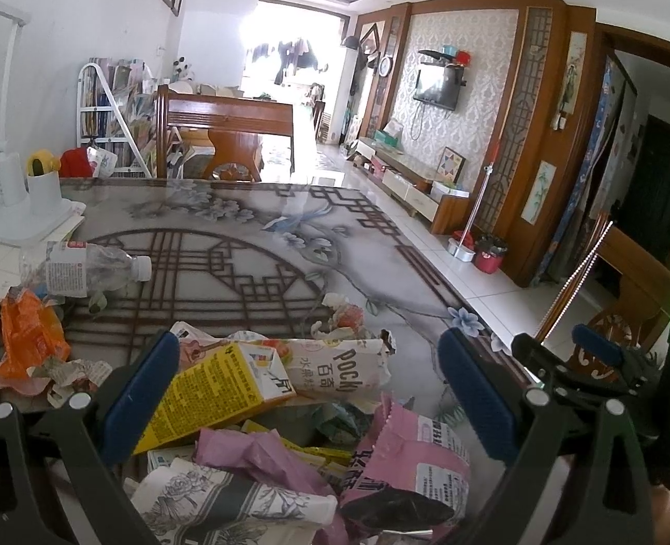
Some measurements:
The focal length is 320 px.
1. Please report the distance between the lens and the spot at pixel (454,382). Give it in centimeters.
9.7 centimeters
2. Find the difference in distance from the camera, the spot at pixel (330,34) versus the spot at pixel (158,304). Give it in centimeters.
386.3 centimeters
3. Tell me how far into the scene the spot at pixel (318,500) sits, measured from the camera. Give it in centimeters.
12.0 centimeters
